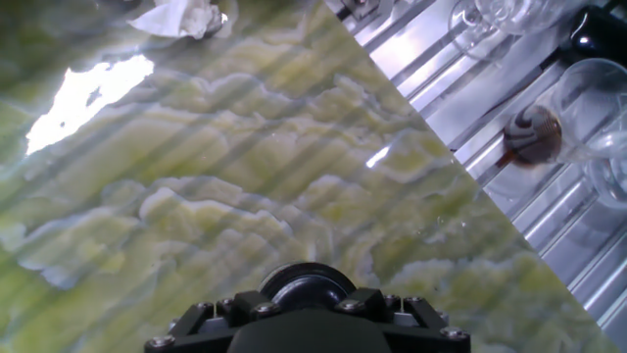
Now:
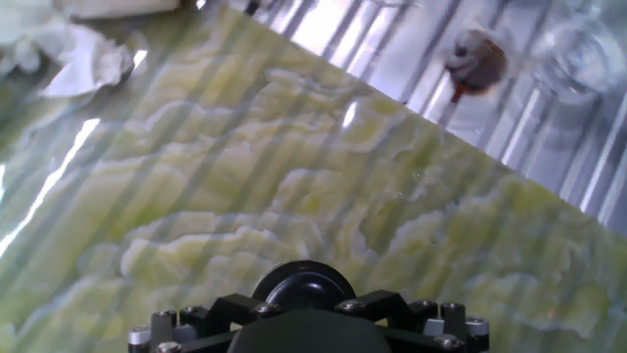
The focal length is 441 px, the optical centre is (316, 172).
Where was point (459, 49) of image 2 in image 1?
[522, 119]
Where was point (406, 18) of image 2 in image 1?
[481, 73]
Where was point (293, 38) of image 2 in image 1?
[371, 55]
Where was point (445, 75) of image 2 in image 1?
[499, 138]
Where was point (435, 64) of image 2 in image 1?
[493, 125]
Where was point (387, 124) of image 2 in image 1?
[430, 163]
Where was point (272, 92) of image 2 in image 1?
[334, 97]
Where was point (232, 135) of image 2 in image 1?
[284, 123]
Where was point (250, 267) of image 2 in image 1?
[258, 250]
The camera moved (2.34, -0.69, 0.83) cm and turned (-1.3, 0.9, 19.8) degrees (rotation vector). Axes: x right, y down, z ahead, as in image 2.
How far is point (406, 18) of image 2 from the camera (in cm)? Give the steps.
Same point in image 1: (481, 73)
Lens distortion: small
With the camera's turn undone = (481, 73) rotated by (1.3, -0.9, -19.8) degrees = (429, 14)
Shift in x = 429 − 406 = 23 px
Pixels from centre = 429 − 316 = 113 px
Depth = (focal length × move right − pixels from centre × move ahead) / shift = (441 × 2.34 − 113 × 0.83) / 23 = (1031.94 − 93.79) / 23 = 938.15 / 23 = 40.8 cm
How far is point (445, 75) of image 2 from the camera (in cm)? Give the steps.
Same point in image 1: (499, 138)
Lens distortion: small
With the camera's turn undone = (499, 138) rotated by (1.3, -0.9, -19.8) degrees = (468, 70)
Shift in x = 468 − 445 = 23 px
Pixels from centre = 468 − 316 = 152 px
Depth = (focal length × move right − pixels from centre × move ahead) / shift = (441 × 2.34 − 152 × 0.83) / 23 = (1031.94 − 126.16) / 23 = 905.78 / 23 = 39.4 cm
